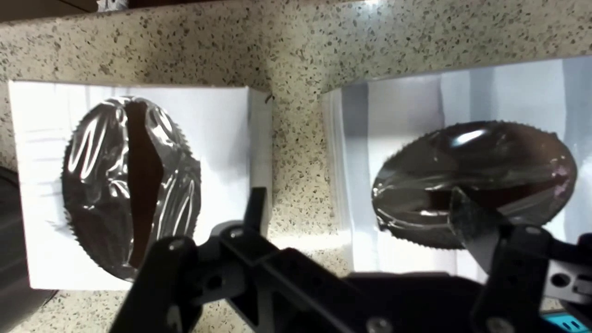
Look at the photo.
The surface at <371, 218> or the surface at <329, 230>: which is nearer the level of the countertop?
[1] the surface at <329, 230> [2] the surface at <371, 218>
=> [1] the surface at <329, 230>
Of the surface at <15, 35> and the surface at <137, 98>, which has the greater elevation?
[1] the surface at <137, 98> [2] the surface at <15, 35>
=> [1] the surface at <137, 98>
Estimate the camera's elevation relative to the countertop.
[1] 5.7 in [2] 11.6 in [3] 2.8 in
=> [2] 11.6 in
